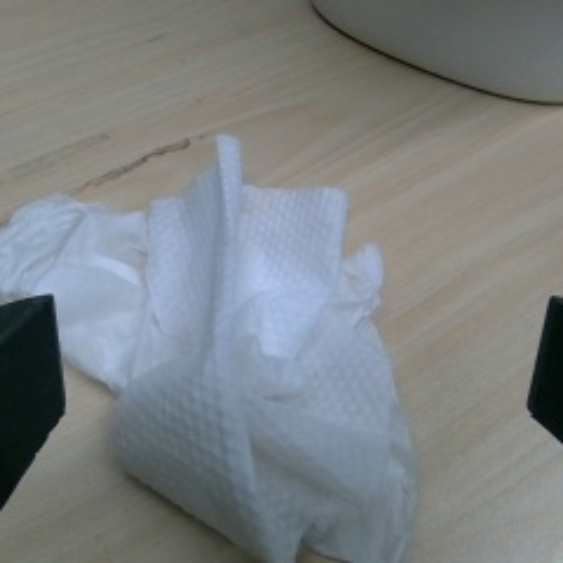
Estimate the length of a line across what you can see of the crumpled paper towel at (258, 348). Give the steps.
Real size ≈ 10.9 cm
Opposite edges: (115, 454), (380, 259)
Apparent size = √((380 - 115)² + (454 - 259)²) = 329 px
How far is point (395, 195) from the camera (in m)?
0.213
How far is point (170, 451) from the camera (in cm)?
13.2
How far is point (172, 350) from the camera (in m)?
0.171
